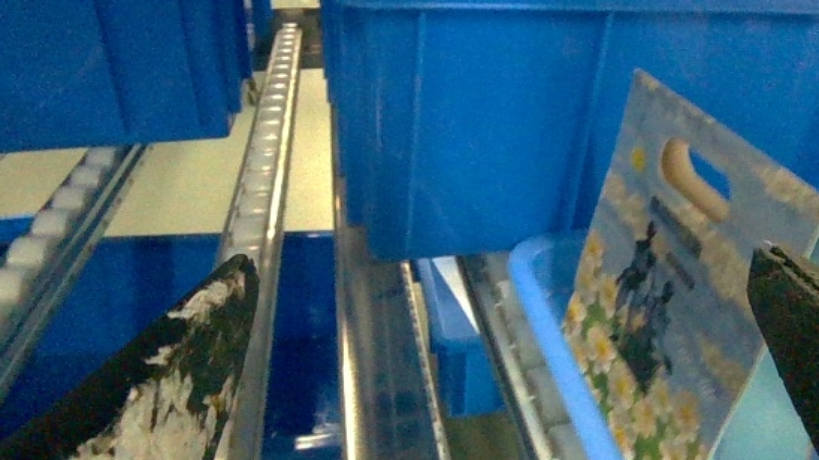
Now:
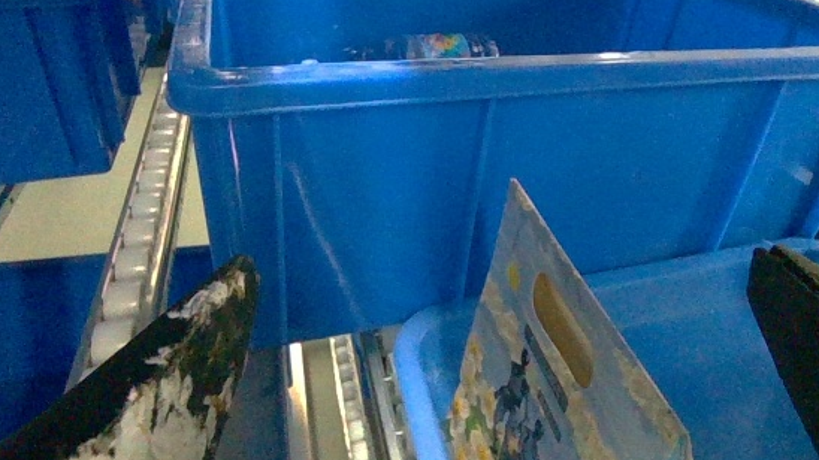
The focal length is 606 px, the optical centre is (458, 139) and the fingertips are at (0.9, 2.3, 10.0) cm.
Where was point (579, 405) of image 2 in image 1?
[715, 242]
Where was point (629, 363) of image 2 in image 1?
[772, 170]
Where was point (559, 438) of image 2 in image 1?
[692, 285]
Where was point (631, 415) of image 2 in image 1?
[775, 217]
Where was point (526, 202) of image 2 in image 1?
[652, 82]
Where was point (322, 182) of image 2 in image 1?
[456, 83]
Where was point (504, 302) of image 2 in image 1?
[627, 188]
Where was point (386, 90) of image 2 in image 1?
out of view
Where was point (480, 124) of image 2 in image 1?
[597, 39]
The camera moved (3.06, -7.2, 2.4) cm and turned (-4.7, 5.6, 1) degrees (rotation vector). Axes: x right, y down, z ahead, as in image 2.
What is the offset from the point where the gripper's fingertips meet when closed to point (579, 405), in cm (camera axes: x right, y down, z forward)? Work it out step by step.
Same point in image 1: (715, 242)
Lens distortion: small
With the camera's turn undone = (715, 242) rotated by (4.7, -5.6, -1) degrees = (647, 185)
Shift in y = 185 - 405 = -220 px
Pixels from centre = 185 - 139 = 46 px
Depth = (focal length × move down - pixels from centre × move ahead) / shift = (606 × (-7.2) - 46 × 2.4) / (-220) = (-4363.2 - 110.4) / (-220) = -4473.6 / (-220) = 20.3 cm
Right of the camera = (x - centre x) × depth / focal length = (579 - 458) × 20.3 / 606 = 4.1 cm
Down from the camera = (y - centre y) × depth / focal length = (405 - 139) × 20.3 / 606 = 8.9 cm
From the fingertips = (right, down, depth) - fingertips = (4.1, 8.9, 20.3) - (0.9, 2.3, 10.0) = (3.2, 6.6, 10.3) cm
Between the fingers? no
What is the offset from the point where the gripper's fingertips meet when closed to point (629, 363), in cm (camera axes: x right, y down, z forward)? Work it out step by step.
Same point in image 1: (772, 170)
Lens distortion: small
With the camera's turn undone = (772, 170) rotated by (4.7, -5.6, -1) degrees = (700, 115)
Shift in y = 115 - 363 = -248 px
Pixels from centre = 115 - 139 = -24 px
Depth = (focal length × move down - pixels from centre × move ahead) / shift = (606 × (-7.2) - (-24) × 2.4) / (-248) = (-4363.2 - (-57.6)) / (-248) = -4305.6 / (-248) = 17.4 cm
Right of the camera = (x - centre x) × depth / focal length = (629 - 458) × 17.4 / 606 = 4.9 cm
Down from the camera = (y - centre y) × depth / focal length = (363 - 139) × 17.4 / 606 = 6.4 cm
From the fingertips = (right, down, depth) - fingertips = (4.9, 6.4, 17.4) - (0.9, 2.3, 10.0) = (4.0, 4.1, 7.4) cm
Between the fingers? no
